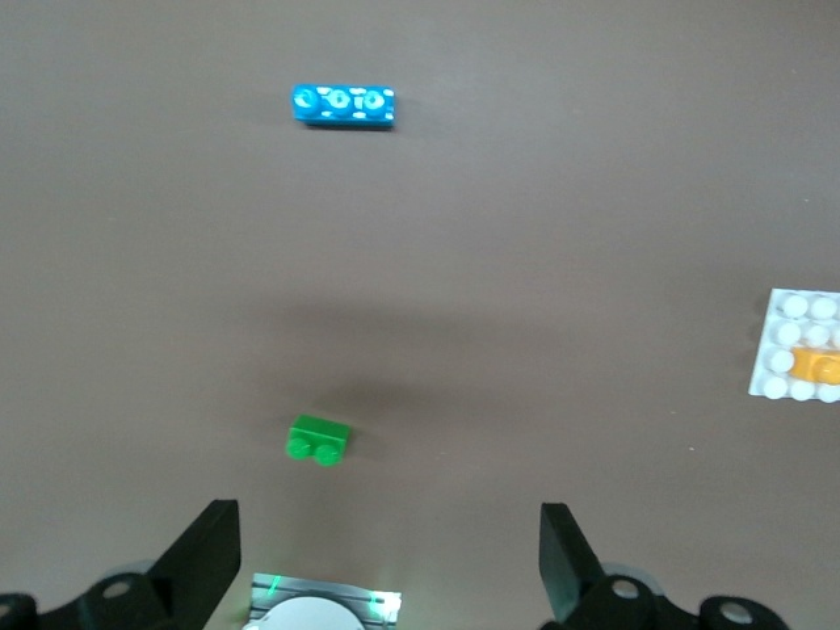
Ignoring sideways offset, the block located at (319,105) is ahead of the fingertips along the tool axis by 337 millimetres.
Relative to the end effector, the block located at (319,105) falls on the left.
